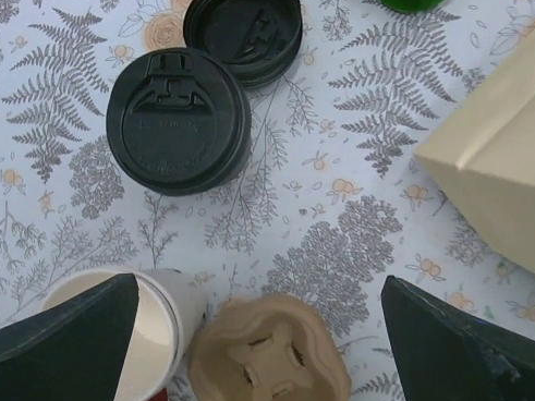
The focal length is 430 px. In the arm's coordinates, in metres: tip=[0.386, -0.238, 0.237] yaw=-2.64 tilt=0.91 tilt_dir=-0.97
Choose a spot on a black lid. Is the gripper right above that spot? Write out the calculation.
Black lid: at (244, 19)
Where the gripper would land: (294, 262)
Gap right in the picture ~ -0.038 m
Gap up in the picture ~ 0.194 m
Picture right, in the arm's axes = (cos(yaw), sin(yaw)) = (cos(-2.64), sin(-2.64)) = (-0.877, -0.481)
Picture up, in the arm's axes = (-sin(yaw), cos(yaw)) = (0.481, -0.877)
Move = gap right * picture right + gap up * picture up = -0.038 * (-0.877, -0.481) + 0.194 * (0.481, -0.877) = (0.127, -0.152) m
Goal = tip + move = (0.386, -0.238) + (0.127, -0.152) = (0.513, -0.390) m
Length of the move = sqrt(0.127**2 + (-0.152)**2) = 0.198 m
Lined up (within 0.02 m)? 0.198 >= 0.02, so no
